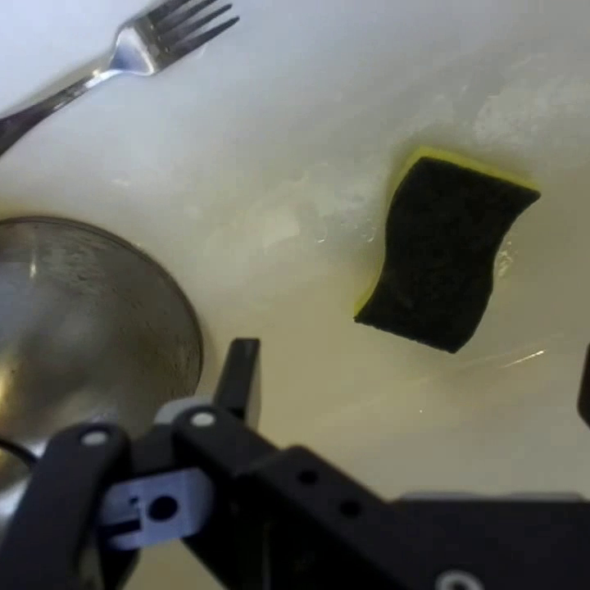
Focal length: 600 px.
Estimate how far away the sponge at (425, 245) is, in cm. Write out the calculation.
True size ~ 6.7 cm
Edge pixels: (386, 230), (492, 271)
Size in the image = sqrt((492 - 386)**2 + (271 - 230)**2) = 114 px
Distance from the camera = focal length * true size / size in the image = 600 * 6.7 / 114 = 35.3 cm
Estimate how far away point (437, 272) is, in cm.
35.3
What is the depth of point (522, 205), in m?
0.33
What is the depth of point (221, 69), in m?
0.32
